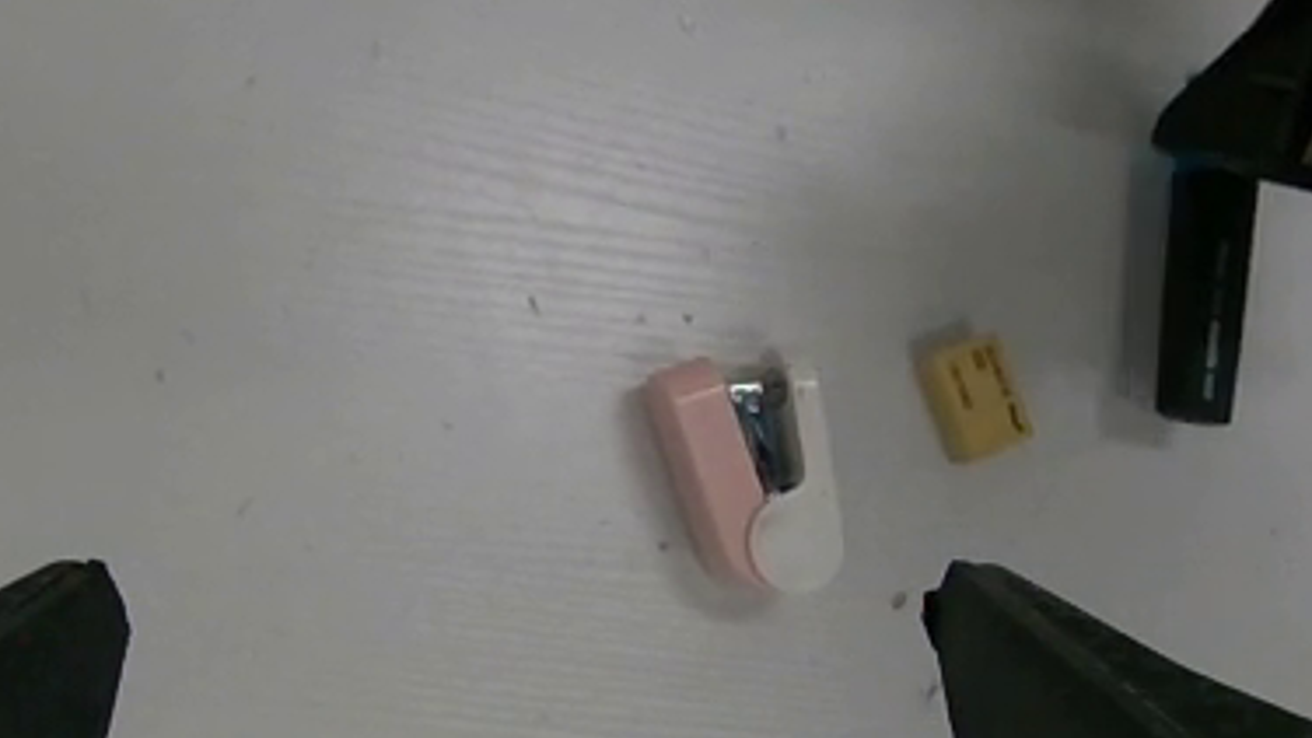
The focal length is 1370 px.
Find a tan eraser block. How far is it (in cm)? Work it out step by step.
Position in the image: (970, 396)
Endpoints: (954, 345), (995, 453)
Size in pixels = √((995 − 954)² + (453 − 345)²) = 116 px
True size ≈ 3.2 cm
Depth = focal length × true size ÷ size in pixels = 1370 × 3.2 ÷ 116 = 37.8 cm
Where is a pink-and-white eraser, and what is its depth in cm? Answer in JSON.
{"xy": [739, 480], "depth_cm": 35.0}
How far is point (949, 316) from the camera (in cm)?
39.6
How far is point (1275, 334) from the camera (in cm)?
42.3
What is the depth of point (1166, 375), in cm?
40.0
